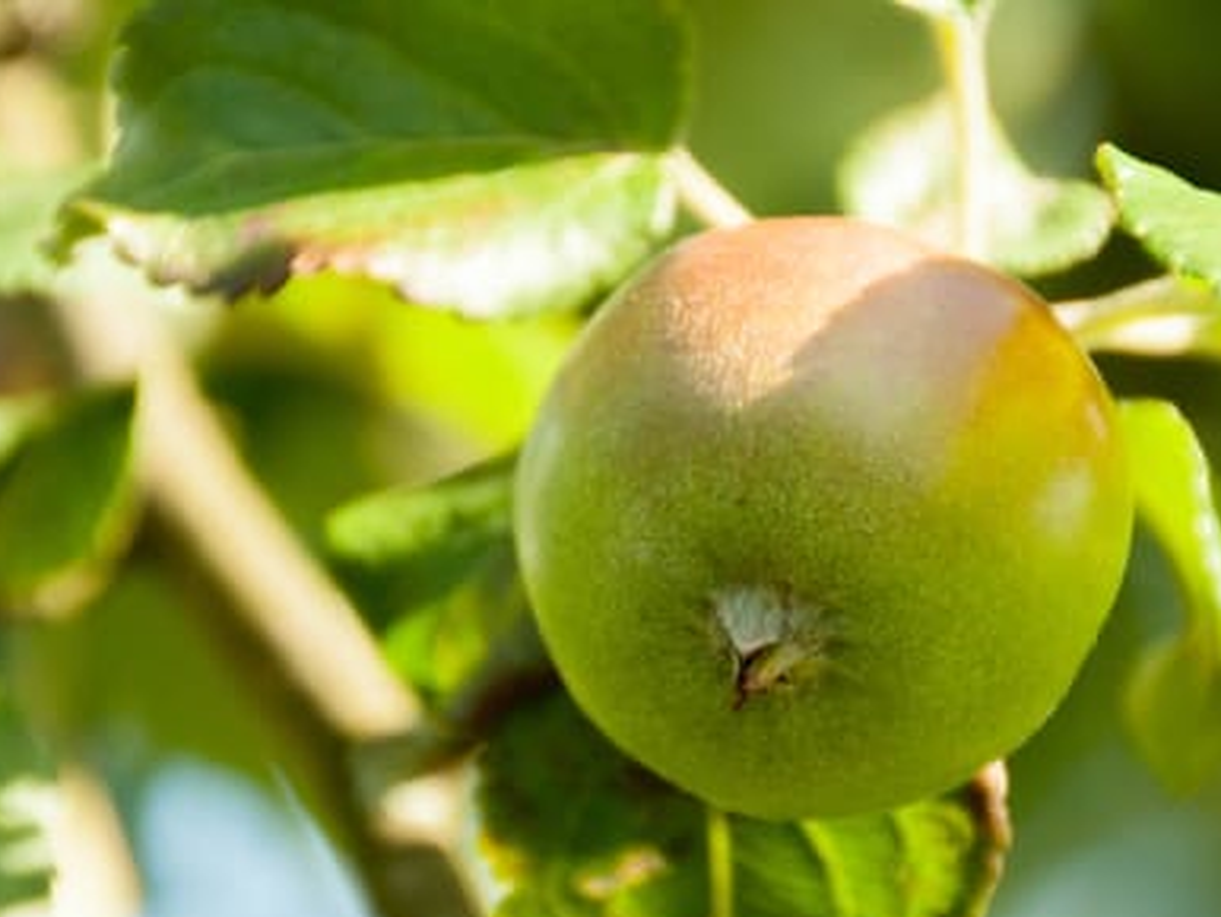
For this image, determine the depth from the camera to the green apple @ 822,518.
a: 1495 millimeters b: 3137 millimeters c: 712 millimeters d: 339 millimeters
d
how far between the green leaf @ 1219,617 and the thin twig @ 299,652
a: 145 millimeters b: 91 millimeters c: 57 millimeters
a
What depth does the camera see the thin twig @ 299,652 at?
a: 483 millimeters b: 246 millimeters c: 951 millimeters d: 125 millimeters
a
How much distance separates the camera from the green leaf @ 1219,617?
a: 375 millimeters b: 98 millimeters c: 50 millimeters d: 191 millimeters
a
